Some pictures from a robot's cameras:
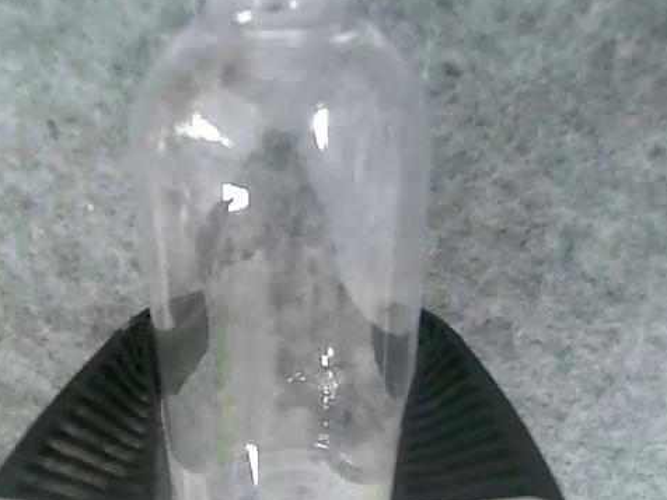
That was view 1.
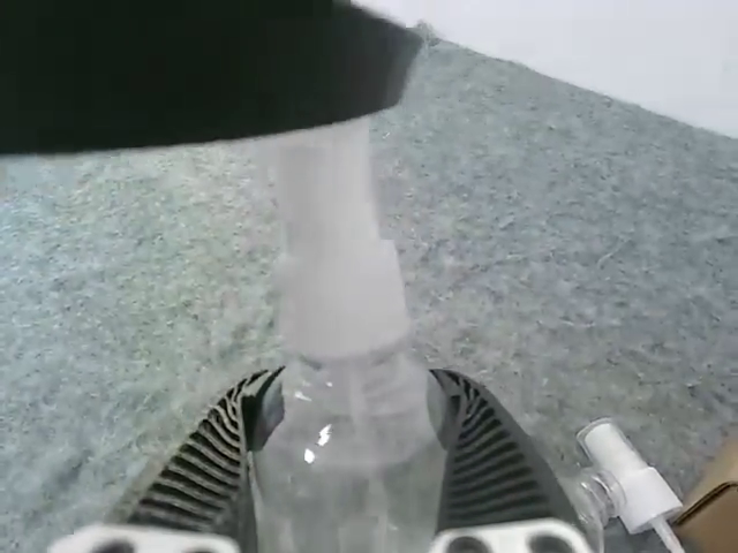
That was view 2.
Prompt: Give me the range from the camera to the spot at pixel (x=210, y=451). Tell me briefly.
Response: The spot at pixel (x=210, y=451) sits 9.4 cm from the camera.

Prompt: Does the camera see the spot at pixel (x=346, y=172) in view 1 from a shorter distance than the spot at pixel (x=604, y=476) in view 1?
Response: yes

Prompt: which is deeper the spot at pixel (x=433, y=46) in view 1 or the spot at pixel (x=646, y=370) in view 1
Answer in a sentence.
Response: Of the spot at pixel (x=433, y=46) in view 1 and the spot at pixel (x=646, y=370) in view 1, the one sitting further away is the spot at pixel (x=646, y=370) in view 1.

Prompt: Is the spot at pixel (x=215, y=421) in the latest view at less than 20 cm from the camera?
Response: yes

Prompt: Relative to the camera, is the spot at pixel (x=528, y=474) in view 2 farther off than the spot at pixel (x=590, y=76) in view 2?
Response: no

